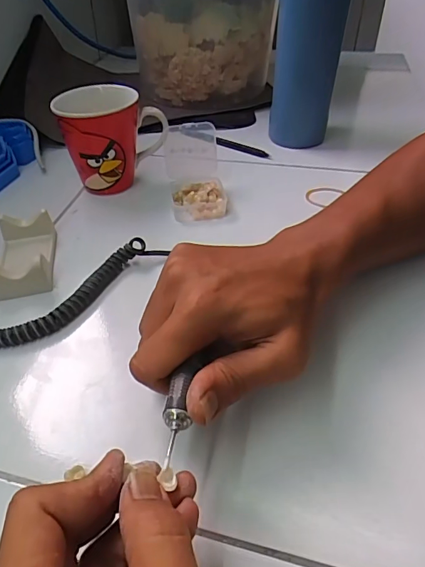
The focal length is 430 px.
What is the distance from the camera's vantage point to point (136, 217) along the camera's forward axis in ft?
1.499

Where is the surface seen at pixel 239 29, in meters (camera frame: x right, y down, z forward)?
(0.036, -0.343, 0.574)

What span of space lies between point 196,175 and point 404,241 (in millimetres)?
225

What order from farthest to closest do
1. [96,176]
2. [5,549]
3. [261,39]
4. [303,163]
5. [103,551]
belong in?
1. [261,39]
2. [303,163]
3. [96,176]
4. [103,551]
5. [5,549]

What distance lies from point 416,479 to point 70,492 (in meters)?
0.186

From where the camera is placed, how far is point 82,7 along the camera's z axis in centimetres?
98.0

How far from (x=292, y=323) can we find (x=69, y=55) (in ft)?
2.168

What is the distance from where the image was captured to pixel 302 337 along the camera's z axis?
0.250 m

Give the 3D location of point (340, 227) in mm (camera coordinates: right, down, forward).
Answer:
(88, -40, 308)

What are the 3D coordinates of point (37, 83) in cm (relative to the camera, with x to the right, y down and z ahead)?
(-27.1, -31.1, 63.9)

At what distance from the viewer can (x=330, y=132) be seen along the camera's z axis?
0.579 m

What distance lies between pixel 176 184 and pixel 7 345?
0.238 m

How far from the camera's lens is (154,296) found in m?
0.291

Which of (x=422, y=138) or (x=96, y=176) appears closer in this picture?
(x=422, y=138)

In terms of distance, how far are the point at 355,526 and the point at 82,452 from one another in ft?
0.496

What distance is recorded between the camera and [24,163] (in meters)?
0.518

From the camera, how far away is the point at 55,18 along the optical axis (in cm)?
64.6

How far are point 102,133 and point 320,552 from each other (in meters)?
0.367

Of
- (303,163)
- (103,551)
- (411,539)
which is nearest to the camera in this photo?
(103,551)

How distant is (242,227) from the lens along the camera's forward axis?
0.427 meters

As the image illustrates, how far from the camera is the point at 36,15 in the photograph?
61.3 centimetres

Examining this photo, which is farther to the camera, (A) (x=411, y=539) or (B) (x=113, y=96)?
(B) (x=113, y=96)
